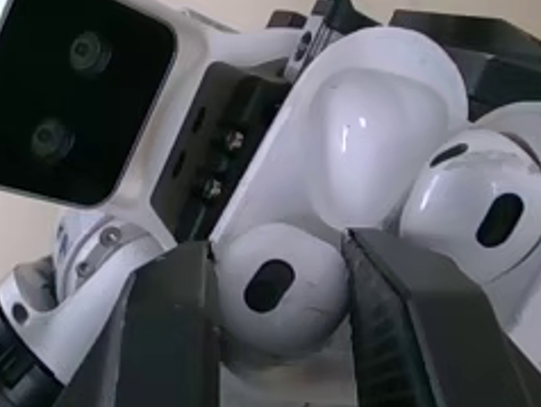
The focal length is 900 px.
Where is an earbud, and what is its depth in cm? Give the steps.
Location: (478, 208)
Edge pixels: (425, 168), (540, 238)
Size in the image = sqrt((540 - 425)^2 + (238 - 168)^2) = 135 px
Actual size: about 1.8 cm
Depth = focal length * actual size / size in the image = 900 * 1.8 / 135 = 12.0 cm
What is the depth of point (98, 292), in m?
0.27
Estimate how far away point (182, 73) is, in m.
0.18
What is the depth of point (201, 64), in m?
0.18
